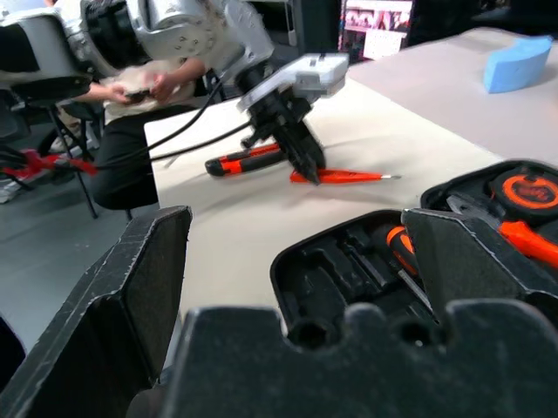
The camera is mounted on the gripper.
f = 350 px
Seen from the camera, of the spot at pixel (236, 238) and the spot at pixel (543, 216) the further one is the spot at pixel (236, 238).
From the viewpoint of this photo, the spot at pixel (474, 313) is 50 mm away.
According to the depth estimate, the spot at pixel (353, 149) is 442 mm from the camera.
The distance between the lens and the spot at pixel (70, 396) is 52 mm.
